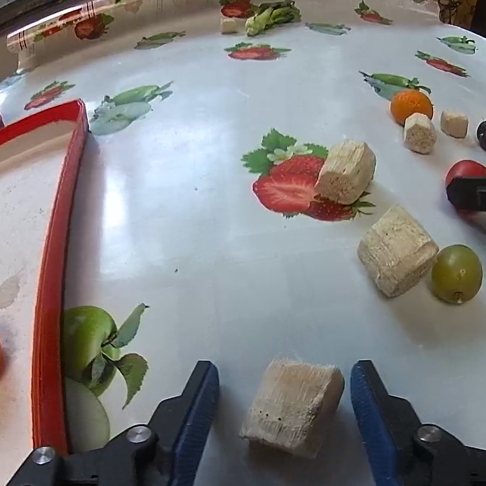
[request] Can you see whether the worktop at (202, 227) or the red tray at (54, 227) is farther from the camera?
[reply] Probably the worktop.
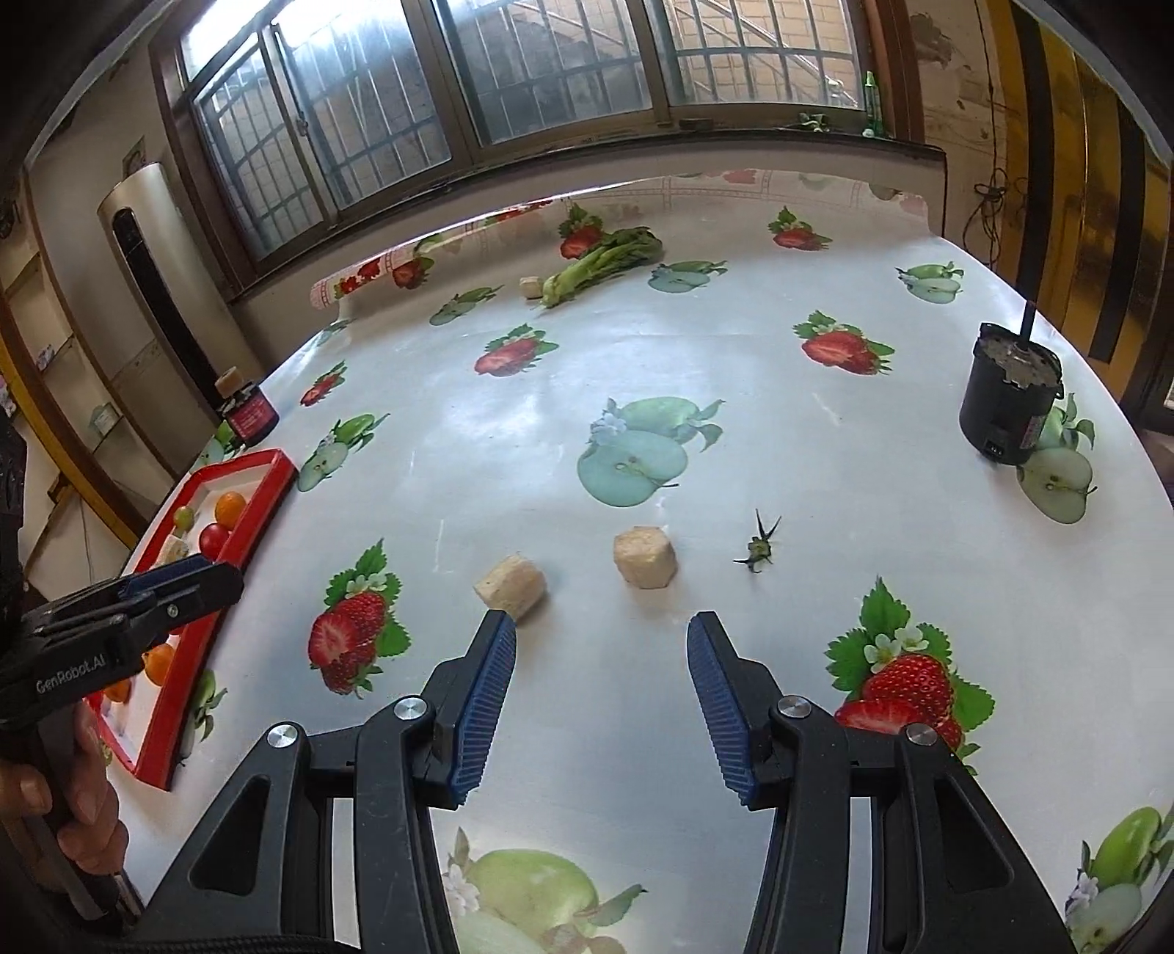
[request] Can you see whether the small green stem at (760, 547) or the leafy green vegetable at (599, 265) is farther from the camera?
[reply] Probably the leafy green vegetable.
